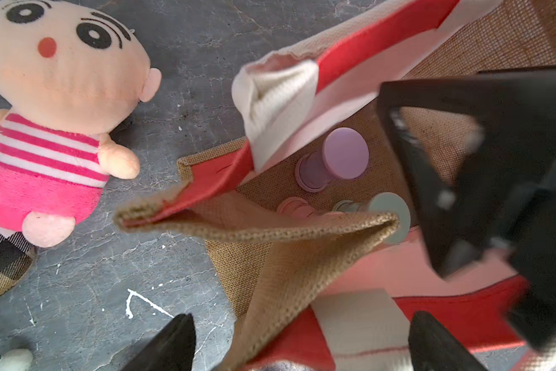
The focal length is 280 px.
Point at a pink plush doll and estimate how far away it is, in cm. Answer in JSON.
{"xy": [63, 61], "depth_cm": 20.5}
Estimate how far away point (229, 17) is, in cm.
34.0
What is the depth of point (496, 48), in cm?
18.8
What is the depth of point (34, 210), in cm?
21.0
